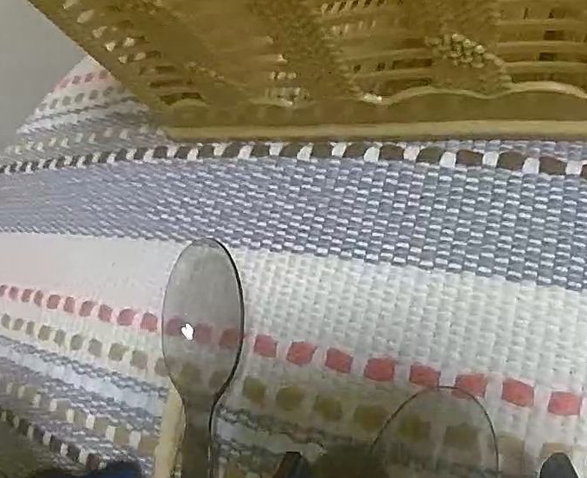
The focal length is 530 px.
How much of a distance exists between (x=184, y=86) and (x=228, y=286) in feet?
0.236

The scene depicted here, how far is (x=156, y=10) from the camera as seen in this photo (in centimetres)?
14.3

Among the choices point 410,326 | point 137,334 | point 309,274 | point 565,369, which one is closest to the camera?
point 565,369

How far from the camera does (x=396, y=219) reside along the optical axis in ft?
0.526

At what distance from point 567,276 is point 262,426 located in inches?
3.88

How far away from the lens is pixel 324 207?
17.3 centimetres

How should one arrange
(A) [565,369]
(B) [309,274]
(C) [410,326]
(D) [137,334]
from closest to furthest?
(A) [565,369], (C) [410,326], (B) [309,274], (D) [137,334]

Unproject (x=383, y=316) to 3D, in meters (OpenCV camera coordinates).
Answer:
(0.026, 0.022, 0.149)

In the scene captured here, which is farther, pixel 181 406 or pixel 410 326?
pixel 181 406

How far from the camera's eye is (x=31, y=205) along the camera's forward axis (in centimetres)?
25.9

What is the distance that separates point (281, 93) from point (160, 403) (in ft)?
0.358

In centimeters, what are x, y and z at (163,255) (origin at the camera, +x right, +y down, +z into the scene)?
(-4.9, 0.5, 19.8)

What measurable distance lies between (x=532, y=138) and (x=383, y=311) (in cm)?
7.1

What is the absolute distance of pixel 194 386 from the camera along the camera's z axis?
169mm

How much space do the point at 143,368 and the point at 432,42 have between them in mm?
140

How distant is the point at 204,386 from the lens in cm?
16.7

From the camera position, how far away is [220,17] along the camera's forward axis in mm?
140

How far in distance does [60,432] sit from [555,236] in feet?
0.637

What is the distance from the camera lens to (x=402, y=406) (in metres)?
0.136

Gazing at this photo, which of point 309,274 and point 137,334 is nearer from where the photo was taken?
point 309,274

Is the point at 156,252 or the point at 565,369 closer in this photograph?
the point at 565,369

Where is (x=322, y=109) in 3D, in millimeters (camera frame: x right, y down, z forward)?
(8, -42, 172)

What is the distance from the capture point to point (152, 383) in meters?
0.178
